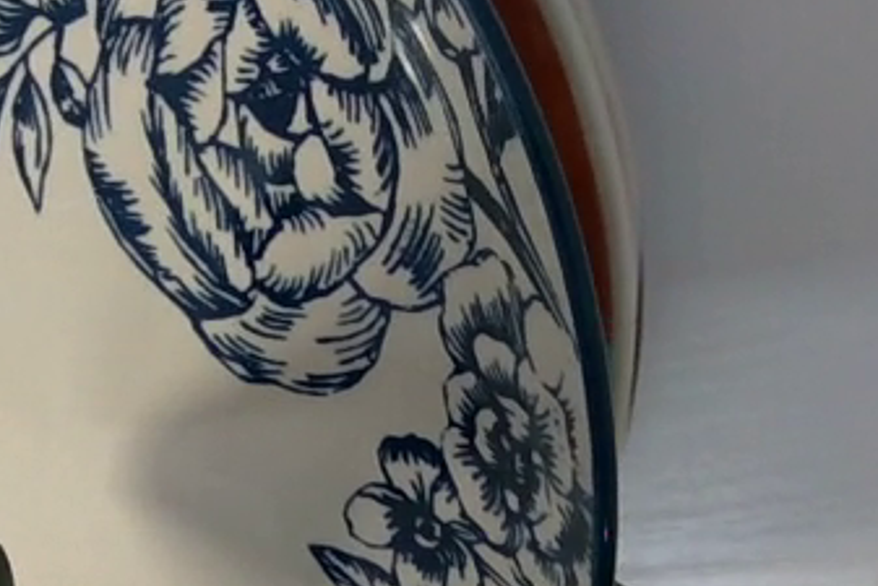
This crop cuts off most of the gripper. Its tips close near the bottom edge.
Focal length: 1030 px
1. What advance is still needed to bring the fingertips level with the blue ornate plate at (63, 201)? (Unit: cm) Number only.
5.3
2. How far left/right must the TCP travel to sit in line with the blue ornate plate at (63, 201)? (Unit: cm) Number only. Count right as positive.
-3.3
